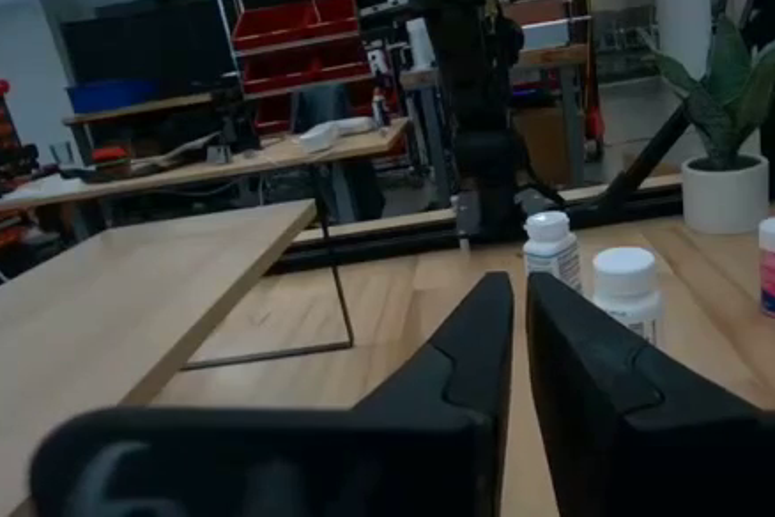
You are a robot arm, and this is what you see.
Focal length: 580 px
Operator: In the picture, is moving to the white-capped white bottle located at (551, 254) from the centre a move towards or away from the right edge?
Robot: Towards
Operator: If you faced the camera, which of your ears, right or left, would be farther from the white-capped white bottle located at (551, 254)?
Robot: Right
